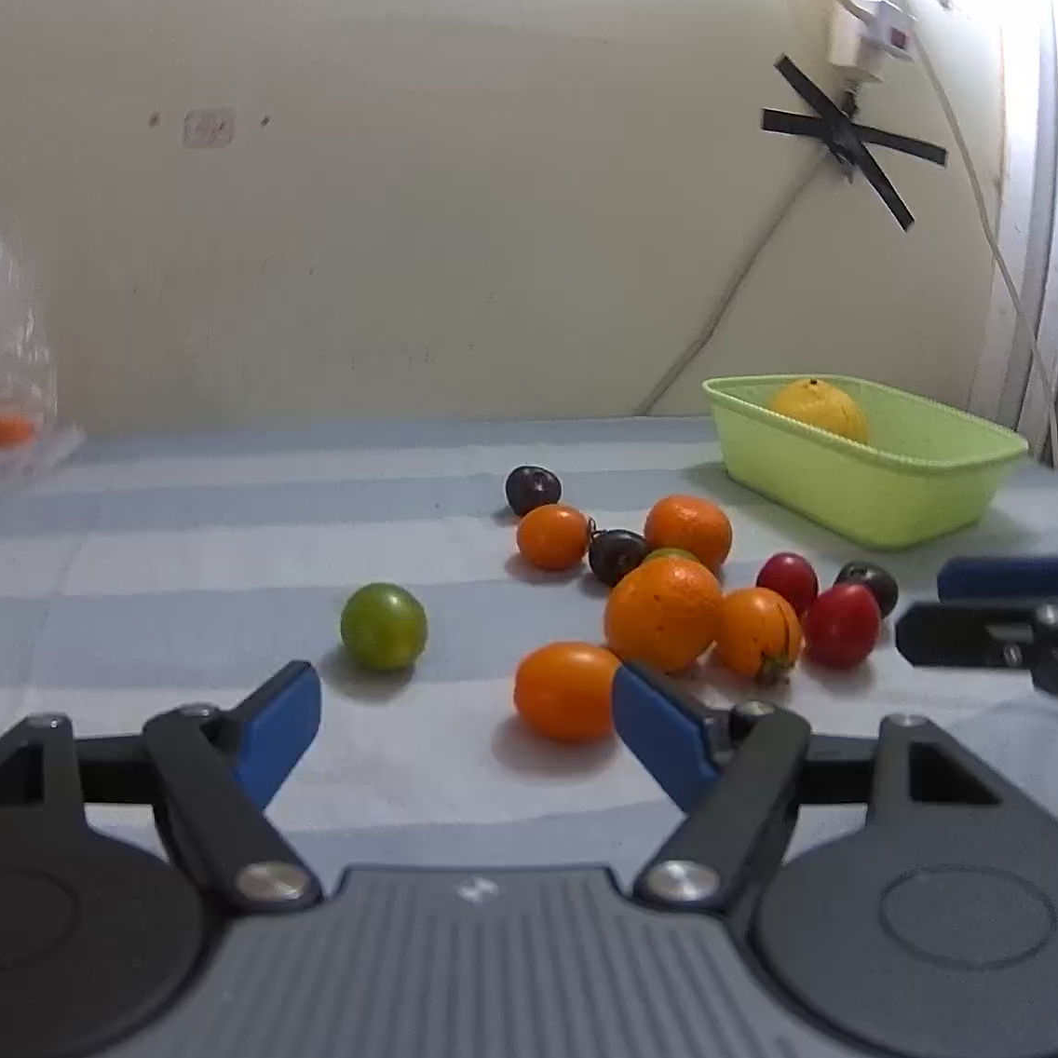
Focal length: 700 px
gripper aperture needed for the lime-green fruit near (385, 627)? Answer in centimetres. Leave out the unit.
3
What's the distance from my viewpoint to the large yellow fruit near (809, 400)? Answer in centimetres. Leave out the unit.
36
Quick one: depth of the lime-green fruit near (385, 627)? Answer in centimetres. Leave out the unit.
22
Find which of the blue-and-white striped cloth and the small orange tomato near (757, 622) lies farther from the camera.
blue-and-white striped cloth
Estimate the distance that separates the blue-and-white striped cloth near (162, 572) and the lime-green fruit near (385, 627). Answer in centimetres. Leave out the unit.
12
